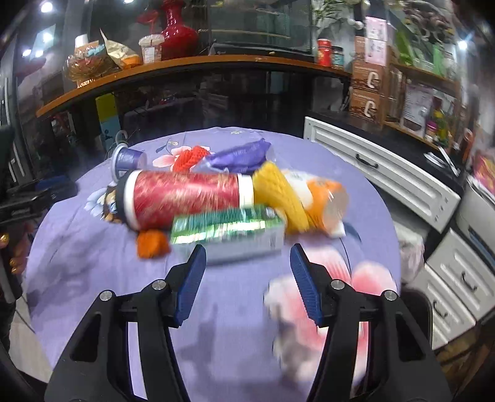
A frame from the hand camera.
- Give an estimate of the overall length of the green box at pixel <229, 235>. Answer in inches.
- approximately 4.7 inches
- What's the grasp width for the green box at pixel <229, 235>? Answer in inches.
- approximately 2.2 inches
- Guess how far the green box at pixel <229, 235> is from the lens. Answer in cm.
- approximately 18.5 centimetres
